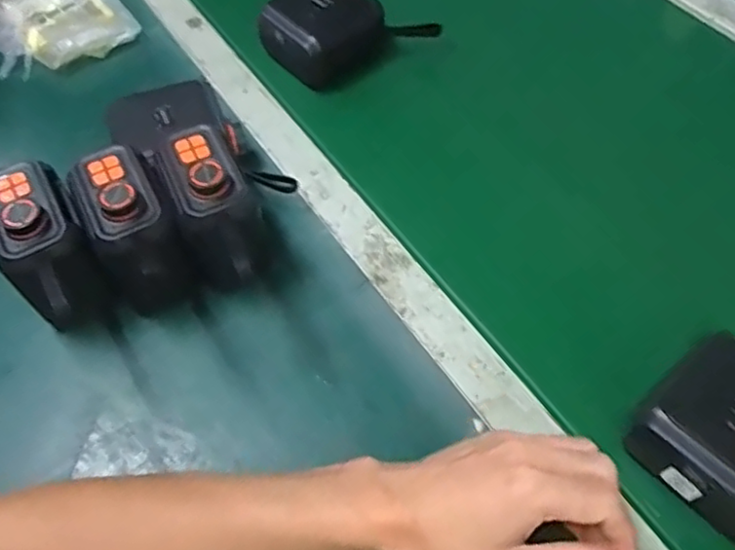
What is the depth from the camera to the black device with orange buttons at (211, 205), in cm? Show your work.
Opposite edges: (190, 127), (242, 285)
Actual span across the line of sight ≈ 11.9 cm
Apparent span = √((242 - 190)² + (285 - 127)²) = 166 px
Focal length ≈ 650 px
Distance from the camera = focal length · actual span / apparent span = 650 · 11.9 / 166 = 46.6 cm
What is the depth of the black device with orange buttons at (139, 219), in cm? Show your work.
Opposite edges: (95, 152), (166, 308)
Actual span across the line of sight ≈ 12.1 cm
Apparent span = √((166 - 95)² + (308 - 152)²) = 171 px
Distance from the camera = focal length · actual span / apparent span = 650 · 12.1 / 171 = 46.0 cm
